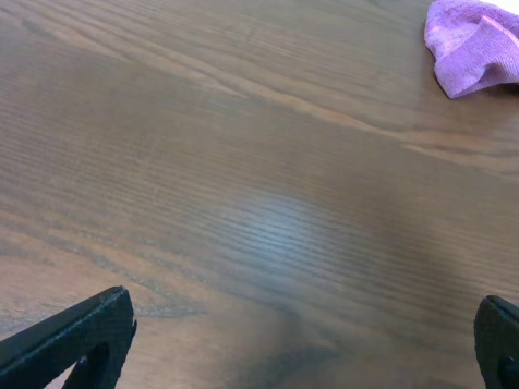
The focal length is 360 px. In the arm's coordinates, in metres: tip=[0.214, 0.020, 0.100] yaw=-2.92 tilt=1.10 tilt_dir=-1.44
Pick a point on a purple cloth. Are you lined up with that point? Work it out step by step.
Purple cloth: at (493, 49)
Going straight down, the gripper lands: below the picture
Offset right in the picture: about 0.185 m
Offset up in the picture: about 0.270 m
Picture right, in the arm's axes = (cos(yaw), sin(yaw)) = (cos(-2.92), sin(-2.92)) = (-0.976, -0.220)
Picture up, in the arm's axes = (-sin(yaw), cos(yaw)) = (0.220, -0.976)
Move = offset right * picture right + offset up * picture up = 0.185 * (-0.976, -0.220) + 0.270 * (0.220, -0.976) = (-0.121, -0.304) m
Goal = tip + move = (0.214, 0.020) + (-0.121, -0.304) = (0.093, -0.284) m
Length of the move = sqrt((-0.121)^2 + (-0.304)^2) = 0.327 m
Lined up (within 0.02 m)? 0.327 >= 0.02, so no
